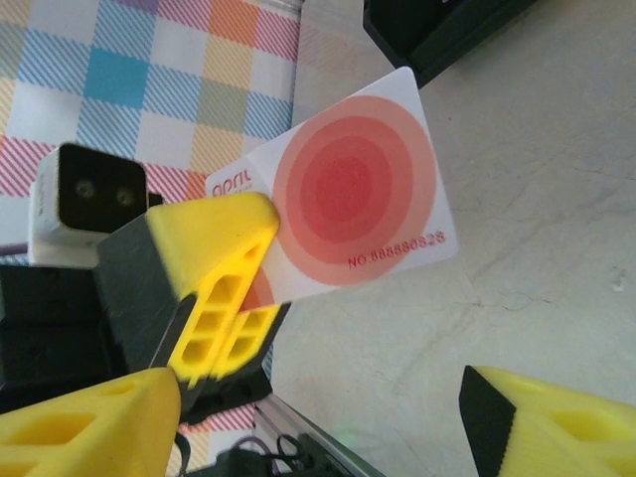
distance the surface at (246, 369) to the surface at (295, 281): 0.053m
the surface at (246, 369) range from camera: 0.150m
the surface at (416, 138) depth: 0.098m
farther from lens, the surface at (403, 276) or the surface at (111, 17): The surface at (111, 17)
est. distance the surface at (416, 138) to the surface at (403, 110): 0.009m
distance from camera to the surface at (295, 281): 0.118m
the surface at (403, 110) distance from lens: 0.100m
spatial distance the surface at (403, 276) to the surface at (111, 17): 0.651m
